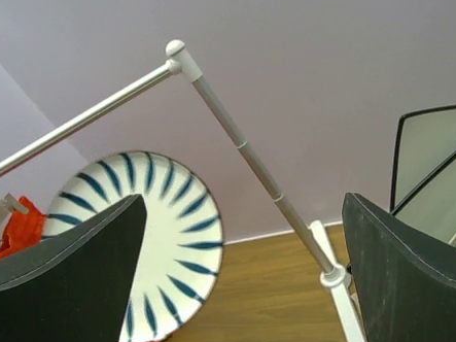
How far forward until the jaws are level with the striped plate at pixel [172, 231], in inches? 5.5in
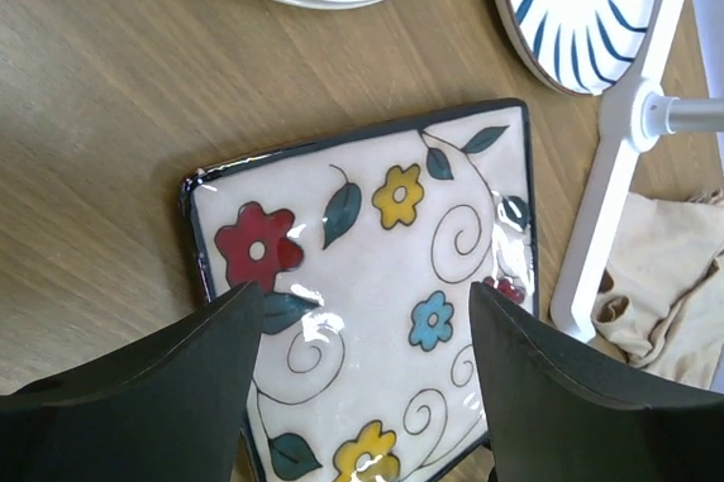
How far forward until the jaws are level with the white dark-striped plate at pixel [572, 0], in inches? 9.7in
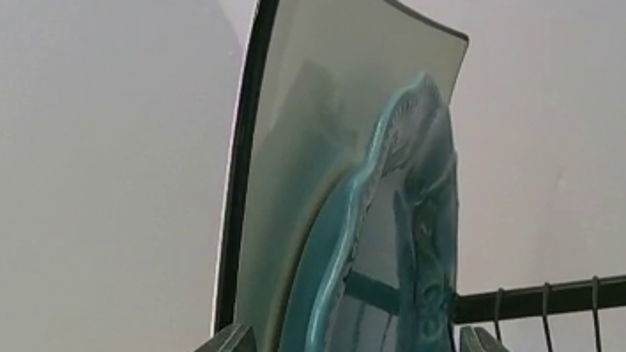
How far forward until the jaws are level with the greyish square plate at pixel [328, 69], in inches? 2.5in
